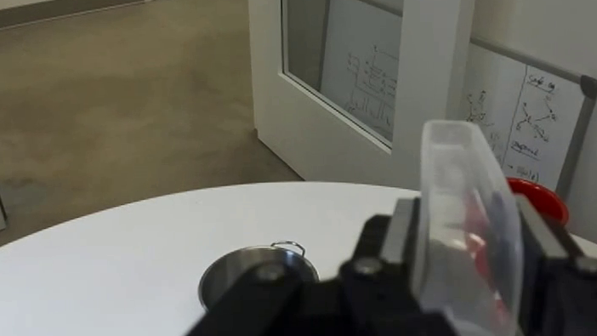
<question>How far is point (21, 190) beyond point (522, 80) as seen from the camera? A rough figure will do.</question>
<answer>roughly 0.5 m</answer>
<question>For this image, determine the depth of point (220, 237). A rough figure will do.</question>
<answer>roughly 0.6 m</answer>
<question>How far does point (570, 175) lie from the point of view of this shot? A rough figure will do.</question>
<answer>roughly 1.2 m</answer>
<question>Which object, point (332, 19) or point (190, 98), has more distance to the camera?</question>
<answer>point (190, 98)</answer>
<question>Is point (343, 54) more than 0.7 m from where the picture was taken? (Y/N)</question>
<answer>Y</answer>
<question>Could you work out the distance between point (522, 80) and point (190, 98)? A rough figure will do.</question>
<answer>roughly 1.3 m</answer>
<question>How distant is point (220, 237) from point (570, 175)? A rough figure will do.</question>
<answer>roughly 0.8 m</answer>
